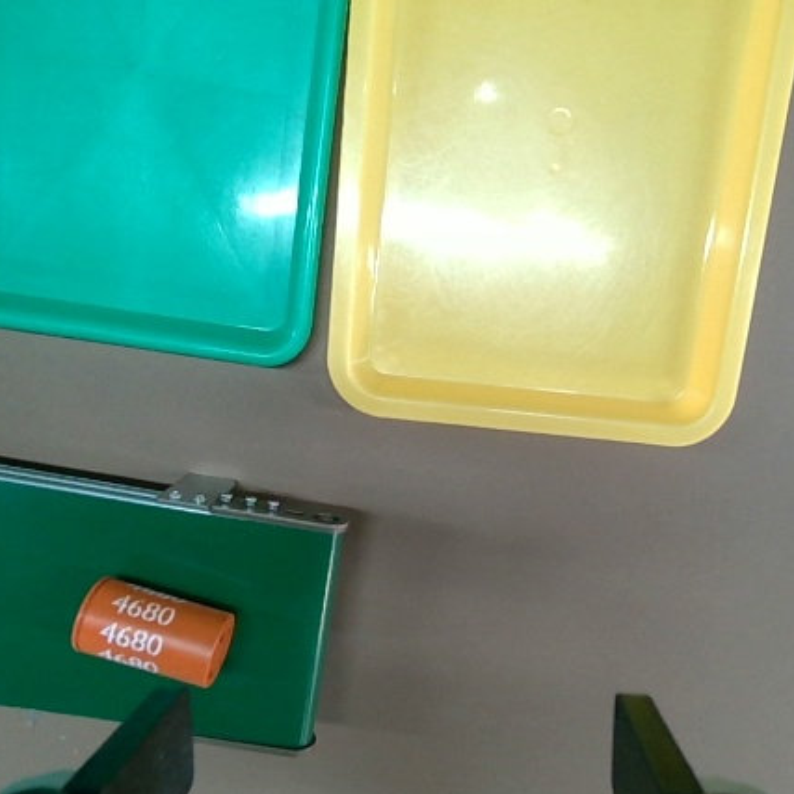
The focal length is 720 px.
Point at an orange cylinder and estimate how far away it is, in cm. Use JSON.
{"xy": [140, 627], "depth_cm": 42.6}
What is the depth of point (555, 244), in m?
0.470
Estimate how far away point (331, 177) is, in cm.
45.3
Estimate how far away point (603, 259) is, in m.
0.472
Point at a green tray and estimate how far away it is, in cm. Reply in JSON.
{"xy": [119, 157], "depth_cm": 45.4}
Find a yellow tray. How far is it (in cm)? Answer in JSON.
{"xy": [560, 162], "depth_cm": 45.9}
